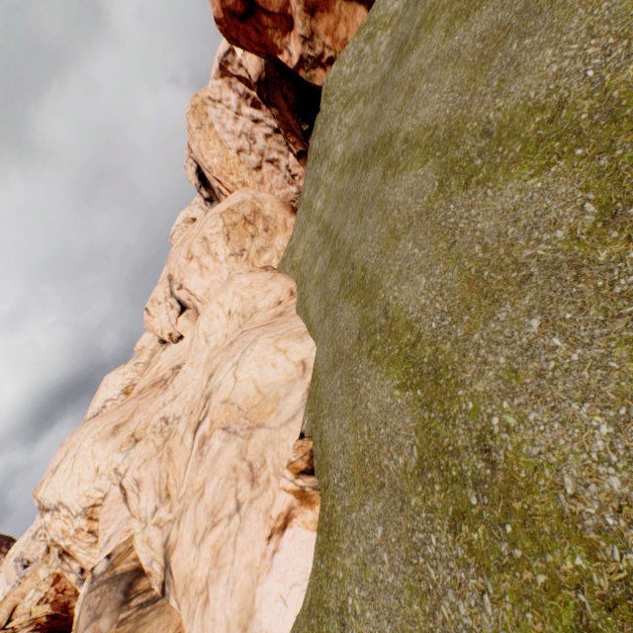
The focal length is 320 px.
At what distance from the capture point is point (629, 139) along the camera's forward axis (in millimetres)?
2754

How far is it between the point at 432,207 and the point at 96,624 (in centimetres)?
1628

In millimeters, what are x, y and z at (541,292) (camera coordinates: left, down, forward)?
(-2152, -232, 3027)

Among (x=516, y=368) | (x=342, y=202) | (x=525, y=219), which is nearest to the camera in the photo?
(x=516, y=368)

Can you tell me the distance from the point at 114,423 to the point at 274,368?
67.5 ft

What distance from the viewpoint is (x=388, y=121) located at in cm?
896

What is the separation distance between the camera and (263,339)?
476 inches

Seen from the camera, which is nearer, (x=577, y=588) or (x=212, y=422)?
(x=577, y=588)

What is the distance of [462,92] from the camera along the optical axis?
571 cm

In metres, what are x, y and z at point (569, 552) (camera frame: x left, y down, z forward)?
(-1.74, 1.62, 2.18)

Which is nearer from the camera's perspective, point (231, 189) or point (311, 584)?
point (311, 584)

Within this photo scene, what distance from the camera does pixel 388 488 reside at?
4117 millimetres

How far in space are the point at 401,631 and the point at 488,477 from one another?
6.29ft

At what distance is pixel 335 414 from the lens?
20.6ft

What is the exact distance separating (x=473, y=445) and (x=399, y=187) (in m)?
5.61

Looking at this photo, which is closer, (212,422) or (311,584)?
(311,584)

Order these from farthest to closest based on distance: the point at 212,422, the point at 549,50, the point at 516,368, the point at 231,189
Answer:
the point at 231,189
the point at 212,422
the point at 549,50
the point at 516,368

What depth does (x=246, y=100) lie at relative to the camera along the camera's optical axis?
161ft

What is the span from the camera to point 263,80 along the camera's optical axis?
30.0 meters

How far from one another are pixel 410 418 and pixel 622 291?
2564 millimetres

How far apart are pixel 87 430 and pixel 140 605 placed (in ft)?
60.0

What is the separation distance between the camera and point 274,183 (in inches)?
2282

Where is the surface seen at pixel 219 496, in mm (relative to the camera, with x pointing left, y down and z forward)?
(2679, 4936, 8703)
